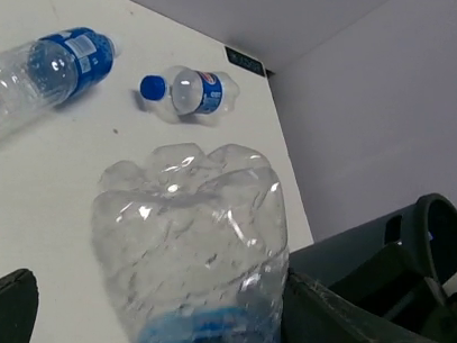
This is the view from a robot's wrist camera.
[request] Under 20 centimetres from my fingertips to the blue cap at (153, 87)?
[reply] no
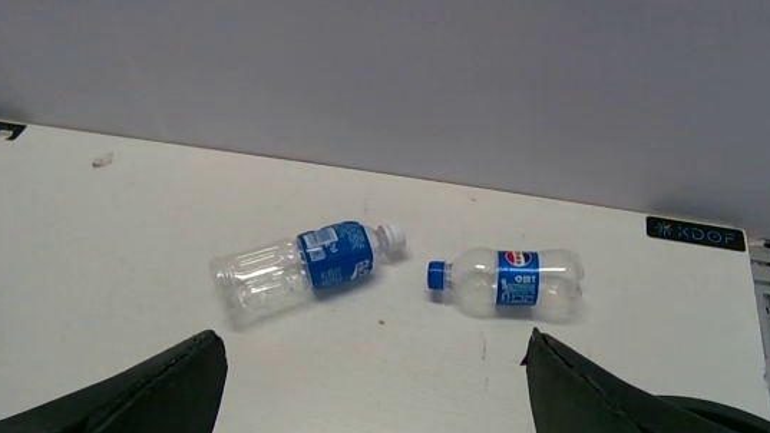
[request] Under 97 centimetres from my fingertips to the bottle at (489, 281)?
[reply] yes
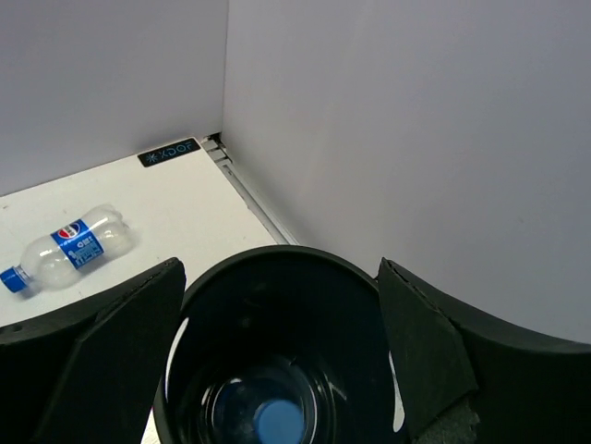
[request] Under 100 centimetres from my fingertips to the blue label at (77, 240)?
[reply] yes
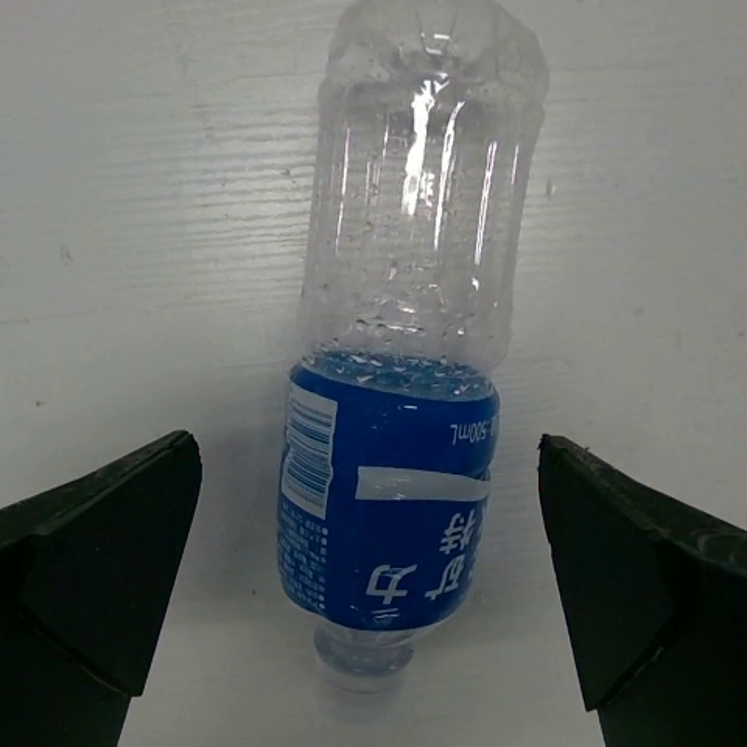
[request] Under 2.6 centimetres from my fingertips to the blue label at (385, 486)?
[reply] yes
